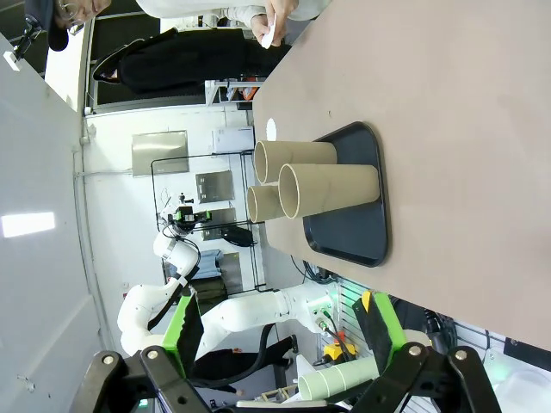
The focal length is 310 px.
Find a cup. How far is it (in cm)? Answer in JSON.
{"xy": [272, 155], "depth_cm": 57.1}
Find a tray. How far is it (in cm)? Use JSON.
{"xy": [350, 234], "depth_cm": 62.4}
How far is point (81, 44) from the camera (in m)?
3.34
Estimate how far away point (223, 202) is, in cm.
436.0
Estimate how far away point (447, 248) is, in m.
0.38
